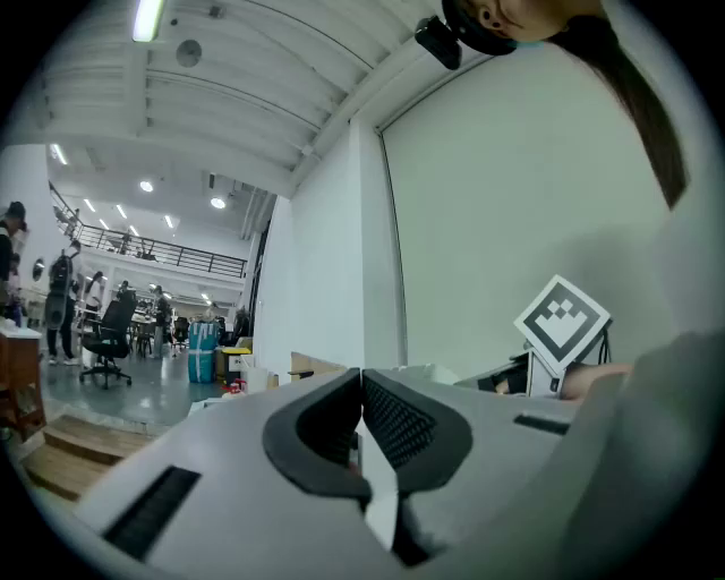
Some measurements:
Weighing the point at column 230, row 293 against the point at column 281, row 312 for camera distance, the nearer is the point at column 281, row 312.
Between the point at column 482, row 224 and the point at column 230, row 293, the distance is 6.85m.
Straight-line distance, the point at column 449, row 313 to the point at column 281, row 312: 1.25m.
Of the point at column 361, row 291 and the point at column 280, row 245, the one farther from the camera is the point at column 280, row 245.
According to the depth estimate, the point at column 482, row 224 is 0.53m from the camera.
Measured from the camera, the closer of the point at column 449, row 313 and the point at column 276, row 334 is the point at column 449, row 313.
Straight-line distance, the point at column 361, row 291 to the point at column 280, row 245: 1.60m.
